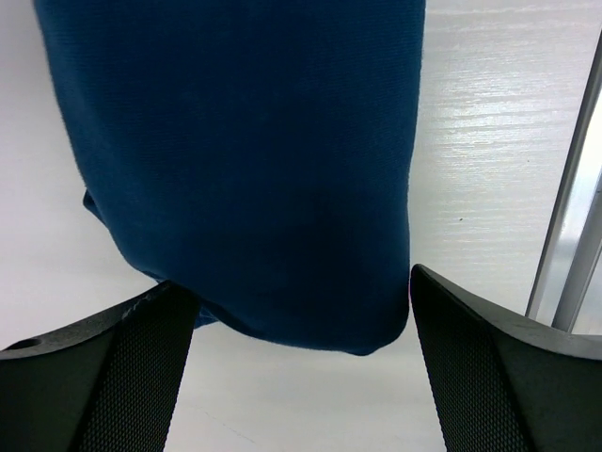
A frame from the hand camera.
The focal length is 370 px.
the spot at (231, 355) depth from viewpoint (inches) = 8
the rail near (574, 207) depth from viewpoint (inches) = 6
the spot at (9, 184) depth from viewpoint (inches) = 7
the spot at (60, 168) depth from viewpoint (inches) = 6
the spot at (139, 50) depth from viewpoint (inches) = 3
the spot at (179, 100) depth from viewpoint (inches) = 3
